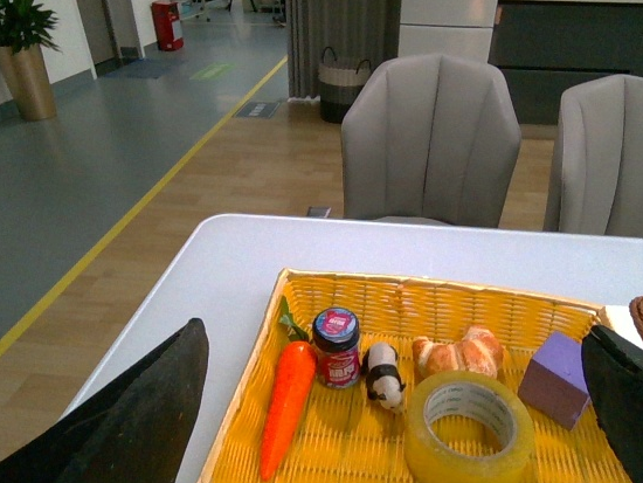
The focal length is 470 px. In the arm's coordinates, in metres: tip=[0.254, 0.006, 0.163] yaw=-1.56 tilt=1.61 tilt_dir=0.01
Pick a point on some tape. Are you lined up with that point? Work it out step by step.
Tape: at (461, 480)
Where the gripper would land if lowered vertically: below the image
Offset right in the image ≈ 0.091 m
Offset up in the image ≈ 0.159 m
Image right, in the arm's axes = (cos(yaw), sin(yaw)) = (cos(-1.56), sin(-1.56)) = (0.011, -1.000)
Image up, in the arm's axes = (-sin(yaw), cos(yaw)) = (1.000, 0.011)
Move = offset right × image right + offset up × image up = 0.091 × (0.011, -1.000) + 0.159 × (1.000, 0.011) = (0.160, -0.089) m
New position = tip + move = (0.254, 0.006) + (0.160, -0.089) = (0.414, -0.083) m
Distance to move = √(0.160² + (-0.089)²) = 0.183 m
Lined up (within 0.02 m)? 0.183 ≥ 0.02, so no
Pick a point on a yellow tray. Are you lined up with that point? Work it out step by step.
Yellow tray: at (344, 464)
Where the gripper would land if lowered vertically: below the image
Offset right in the image ≈ -0.002 m
Offset up in the image ≈ 0.197 m
Image right, in the arm's axes = (cos(yaw), sin(yaw)) = (cos(-1.56), sin(-1.56)) = (0.011, -1.000)
Image up, in the arm's axes = (-sin(yaw), cos(yaw)) = (1.000, 0.011)
Move = offset right × image right + offset up × image up = -0.002 × (0.011, -1.000) + 0.197 × (1.000, 0.011) = (0.197, 0.004) m
New position = tip + move = (0.254, 0.006) + (0.197, 0.004) = (0.451, 0.010) m
Distance to move = √(0.197² + 0.004²) = 0.197 m
Lined up (within 0.02 m)? 0.197 ≥ 0.02, so no
